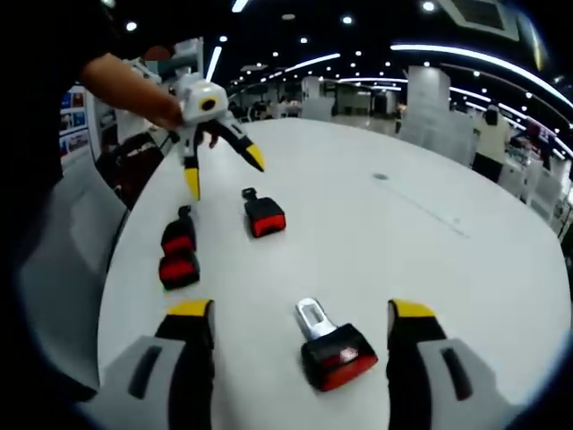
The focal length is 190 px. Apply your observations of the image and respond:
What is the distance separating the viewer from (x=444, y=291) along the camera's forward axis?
0.516 feet

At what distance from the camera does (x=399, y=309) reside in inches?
2.98

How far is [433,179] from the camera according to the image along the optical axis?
416 mm

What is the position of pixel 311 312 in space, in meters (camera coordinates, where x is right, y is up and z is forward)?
(0.017, -0.086, 0.157)

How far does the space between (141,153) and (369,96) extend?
19.765ft

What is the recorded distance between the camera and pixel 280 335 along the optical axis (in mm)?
146

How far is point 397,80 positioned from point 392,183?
20.183 ft

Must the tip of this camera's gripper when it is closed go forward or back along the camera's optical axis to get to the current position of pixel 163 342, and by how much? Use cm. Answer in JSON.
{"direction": "back", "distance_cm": 7.7}

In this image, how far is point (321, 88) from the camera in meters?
4.948

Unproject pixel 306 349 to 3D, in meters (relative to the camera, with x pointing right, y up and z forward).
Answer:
(0.010, -0.096, 0.113)

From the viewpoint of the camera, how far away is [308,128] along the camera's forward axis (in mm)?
1026

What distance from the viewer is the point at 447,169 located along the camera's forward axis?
1.640 ft

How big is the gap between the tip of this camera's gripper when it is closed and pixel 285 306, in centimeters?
5.4

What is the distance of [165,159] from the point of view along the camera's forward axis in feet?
2.453

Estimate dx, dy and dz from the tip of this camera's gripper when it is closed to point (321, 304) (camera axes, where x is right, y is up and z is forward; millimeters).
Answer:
(24, -23, 46)

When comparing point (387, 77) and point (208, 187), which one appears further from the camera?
point (387, 77)

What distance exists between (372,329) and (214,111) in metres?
0.344

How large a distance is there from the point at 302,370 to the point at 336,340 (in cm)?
4.4

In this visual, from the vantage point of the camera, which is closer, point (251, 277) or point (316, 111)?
point (251, 277)

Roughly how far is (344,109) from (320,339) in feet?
20.560

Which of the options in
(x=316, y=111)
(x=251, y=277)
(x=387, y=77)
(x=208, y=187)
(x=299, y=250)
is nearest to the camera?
(x=251, y=277)

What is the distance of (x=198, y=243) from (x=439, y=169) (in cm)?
71.7

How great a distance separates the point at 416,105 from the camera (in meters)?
2.926

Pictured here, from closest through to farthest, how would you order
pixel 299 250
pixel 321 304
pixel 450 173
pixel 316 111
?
pixel 321 304
pixel 299 250
pixel 450 173
pixel 316 111

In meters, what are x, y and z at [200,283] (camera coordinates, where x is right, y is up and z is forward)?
(-0.109, -0.077, 0.193)

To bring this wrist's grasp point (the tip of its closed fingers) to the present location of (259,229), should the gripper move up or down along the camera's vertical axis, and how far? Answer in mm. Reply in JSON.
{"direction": "up", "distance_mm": 47}

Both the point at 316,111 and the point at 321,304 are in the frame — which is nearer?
the point at 321,304
